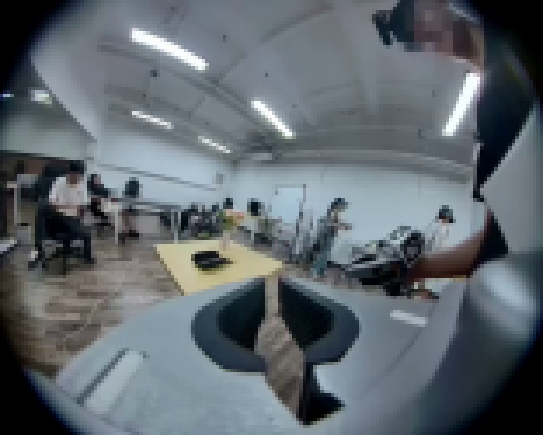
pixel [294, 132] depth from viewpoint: 3.74 metres.
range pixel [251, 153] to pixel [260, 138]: 0.66 metres.
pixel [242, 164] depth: 6.15 metres.
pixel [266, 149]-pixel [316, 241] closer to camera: Pixel [316, 241].
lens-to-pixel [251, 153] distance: 4.54 metres.
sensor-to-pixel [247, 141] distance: 4.72 metres.
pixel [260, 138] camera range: 4.35 metres.
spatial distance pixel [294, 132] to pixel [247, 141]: 2.02 metres.
